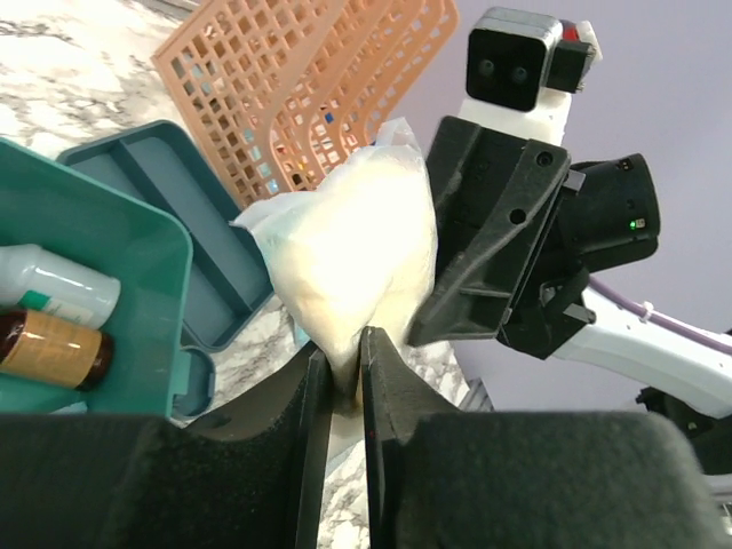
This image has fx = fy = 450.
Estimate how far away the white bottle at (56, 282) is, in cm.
31.3
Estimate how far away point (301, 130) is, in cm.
55.1
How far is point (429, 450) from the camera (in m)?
0.033
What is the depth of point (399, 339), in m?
0.175
